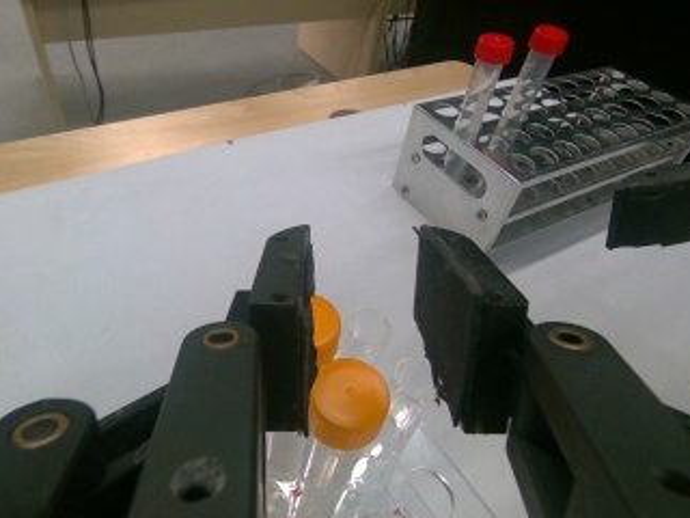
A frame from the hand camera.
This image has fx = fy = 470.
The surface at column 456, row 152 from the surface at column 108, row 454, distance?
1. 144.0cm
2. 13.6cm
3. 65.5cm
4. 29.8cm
4.
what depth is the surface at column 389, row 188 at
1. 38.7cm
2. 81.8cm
1.
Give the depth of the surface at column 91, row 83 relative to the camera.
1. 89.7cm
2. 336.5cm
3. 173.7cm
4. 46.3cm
3.
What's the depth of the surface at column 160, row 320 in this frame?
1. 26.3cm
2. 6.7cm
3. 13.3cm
1.
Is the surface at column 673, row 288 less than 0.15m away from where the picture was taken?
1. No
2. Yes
1.
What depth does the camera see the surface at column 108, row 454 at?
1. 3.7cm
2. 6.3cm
2.
